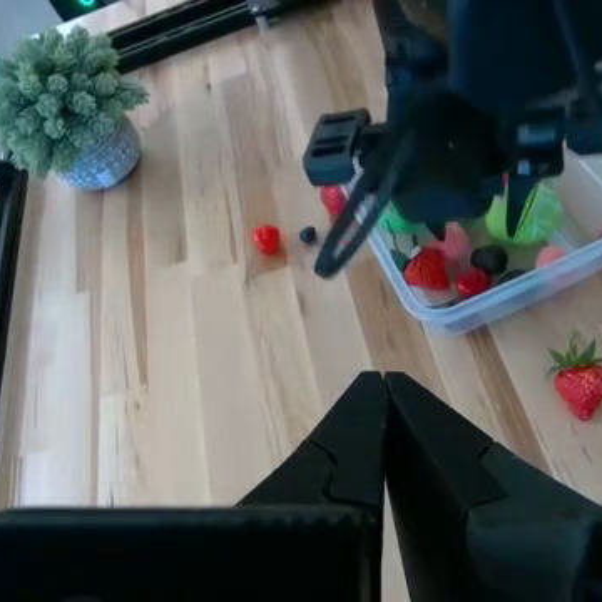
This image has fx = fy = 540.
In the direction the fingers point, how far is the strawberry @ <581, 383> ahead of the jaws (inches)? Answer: 7.8 inches
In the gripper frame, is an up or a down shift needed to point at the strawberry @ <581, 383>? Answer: down
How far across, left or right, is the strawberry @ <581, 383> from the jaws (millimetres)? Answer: right by 135 millimetres
